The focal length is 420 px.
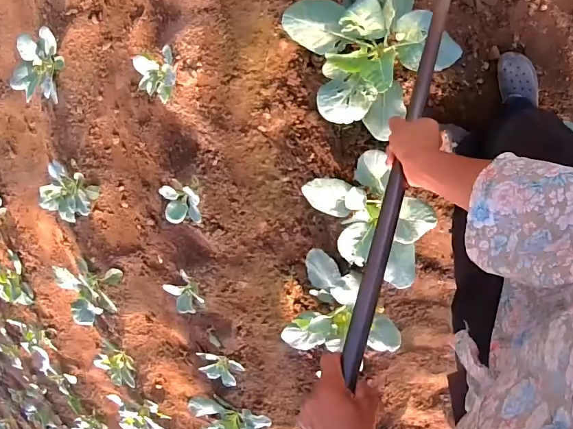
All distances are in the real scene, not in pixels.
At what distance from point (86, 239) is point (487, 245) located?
65.30 inches

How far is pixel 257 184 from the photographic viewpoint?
1.366m

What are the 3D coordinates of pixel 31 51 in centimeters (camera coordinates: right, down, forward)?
(-93.4, -51.4, 120.0)

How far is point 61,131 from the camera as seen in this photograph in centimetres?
141.6

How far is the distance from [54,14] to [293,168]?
3.461 ft

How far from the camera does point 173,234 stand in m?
1.516

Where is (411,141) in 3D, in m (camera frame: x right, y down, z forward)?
(0.161, -0.094, 0.521)

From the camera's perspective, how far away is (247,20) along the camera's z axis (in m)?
1.127

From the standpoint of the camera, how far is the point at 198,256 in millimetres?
1504

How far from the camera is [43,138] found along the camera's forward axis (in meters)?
1.615

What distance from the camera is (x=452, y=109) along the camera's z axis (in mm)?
1041

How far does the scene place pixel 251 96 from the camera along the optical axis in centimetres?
124.3

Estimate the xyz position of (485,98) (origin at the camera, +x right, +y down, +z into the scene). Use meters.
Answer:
(0.529, -0.312, 1.010)

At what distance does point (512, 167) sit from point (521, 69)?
766 millimetres

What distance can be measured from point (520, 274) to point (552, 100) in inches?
34.14

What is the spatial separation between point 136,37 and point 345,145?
78.5 cm

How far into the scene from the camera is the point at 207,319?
162.9 cm
